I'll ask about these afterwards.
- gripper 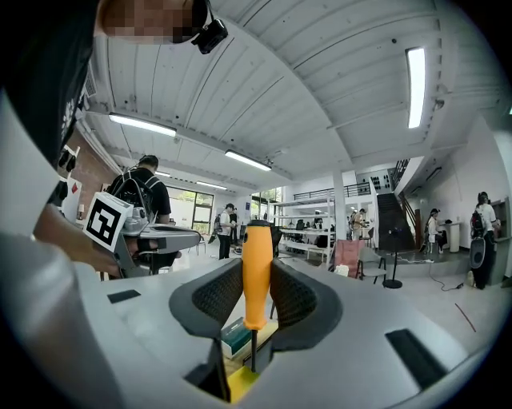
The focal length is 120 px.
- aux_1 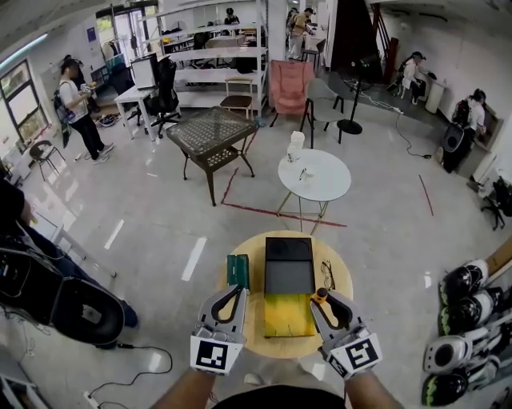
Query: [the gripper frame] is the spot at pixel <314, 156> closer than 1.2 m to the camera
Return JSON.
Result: {"result": false}
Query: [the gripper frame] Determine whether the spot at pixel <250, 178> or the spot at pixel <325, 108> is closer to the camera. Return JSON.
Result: {"result": "spot at pixel <325, 108>"}
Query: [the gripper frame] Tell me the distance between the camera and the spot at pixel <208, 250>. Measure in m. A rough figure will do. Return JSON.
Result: {"result_m": 4.6}
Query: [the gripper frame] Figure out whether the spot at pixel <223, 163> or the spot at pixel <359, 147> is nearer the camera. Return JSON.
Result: {"result": "spot at pixel <359, 147>"}
